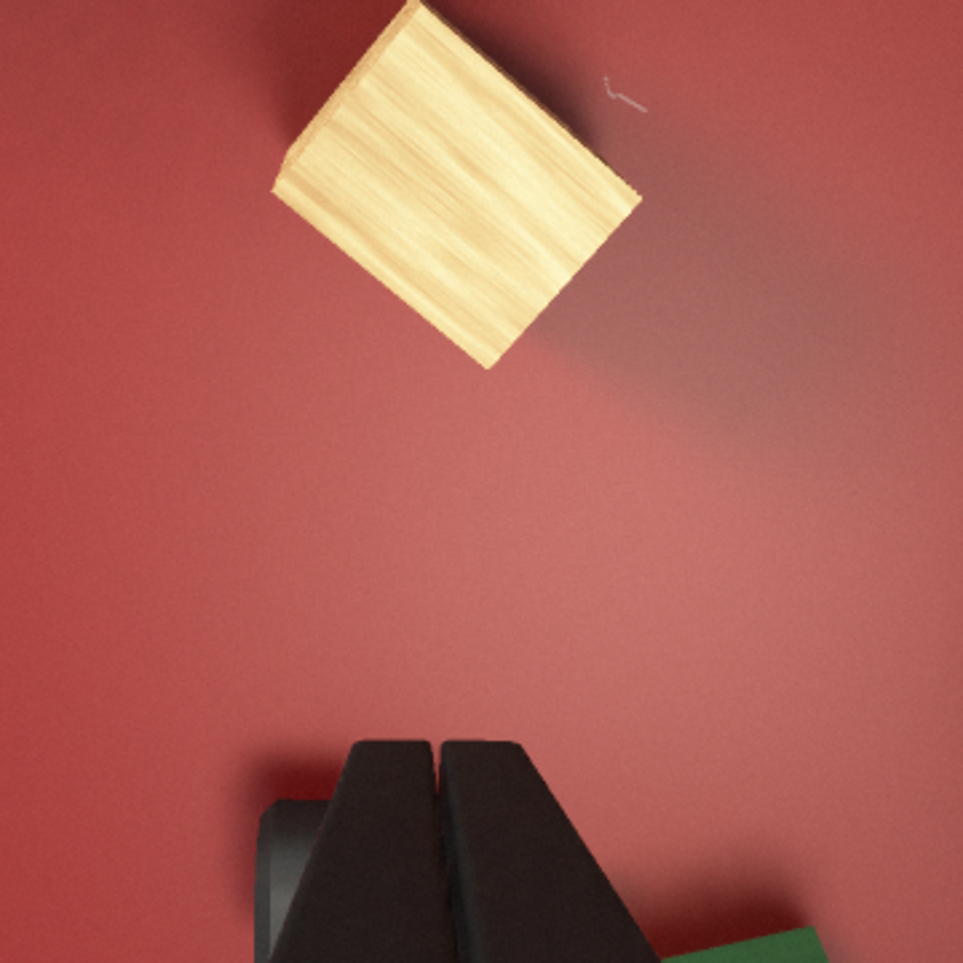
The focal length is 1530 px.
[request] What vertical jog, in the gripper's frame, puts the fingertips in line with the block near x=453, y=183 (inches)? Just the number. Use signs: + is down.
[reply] -1.3
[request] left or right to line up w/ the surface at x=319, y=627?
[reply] left
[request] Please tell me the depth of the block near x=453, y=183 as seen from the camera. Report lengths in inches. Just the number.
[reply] 8.0
